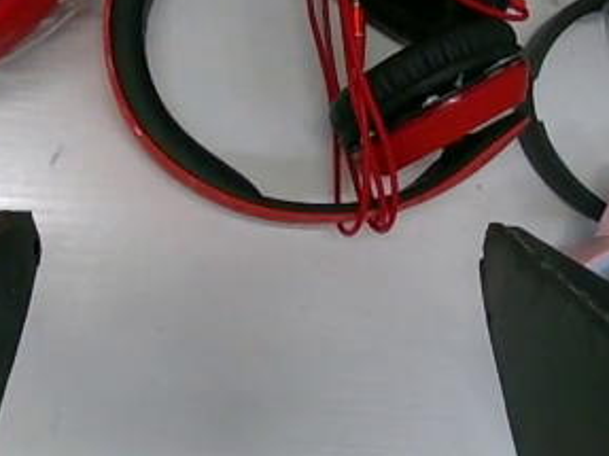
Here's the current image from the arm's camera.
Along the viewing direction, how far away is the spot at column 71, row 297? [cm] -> 35.5 cm
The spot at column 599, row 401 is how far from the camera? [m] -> 0.095 m
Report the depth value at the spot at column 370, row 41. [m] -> 0.393 m
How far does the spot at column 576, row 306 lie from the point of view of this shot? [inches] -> 4.0 in
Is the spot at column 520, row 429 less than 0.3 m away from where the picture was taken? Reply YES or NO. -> YES
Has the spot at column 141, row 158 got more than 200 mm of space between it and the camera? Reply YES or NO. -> YES
